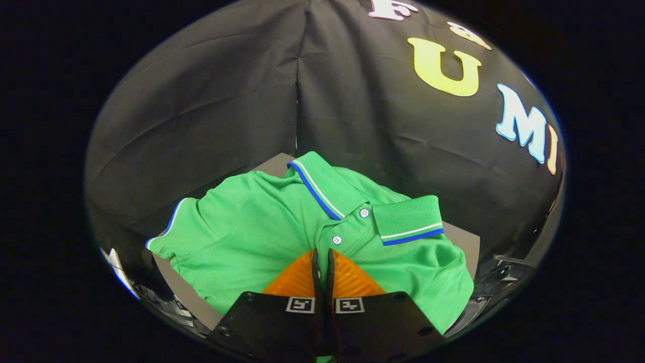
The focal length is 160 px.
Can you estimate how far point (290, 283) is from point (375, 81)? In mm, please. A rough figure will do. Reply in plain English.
~742 millimeters
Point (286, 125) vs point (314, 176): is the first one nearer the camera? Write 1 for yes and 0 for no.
0
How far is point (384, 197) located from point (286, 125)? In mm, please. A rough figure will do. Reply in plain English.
About 663 millimeters, straight-line.
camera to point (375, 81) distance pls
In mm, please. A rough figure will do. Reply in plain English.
The camera is 514 millimeters from point (375, 81).
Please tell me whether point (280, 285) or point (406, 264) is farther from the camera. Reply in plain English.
point (406, 264)
